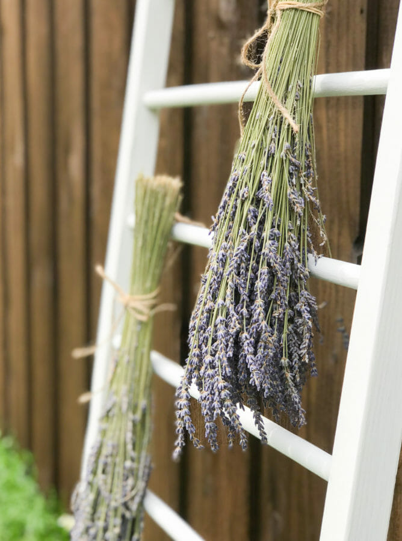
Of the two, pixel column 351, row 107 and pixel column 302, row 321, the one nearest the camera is pixel column 302, row 321.
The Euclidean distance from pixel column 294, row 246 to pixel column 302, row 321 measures 8.1 centimetres.
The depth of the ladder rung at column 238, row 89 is 106.7 centimetres.
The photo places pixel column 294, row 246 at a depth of 93.4 centimetres.
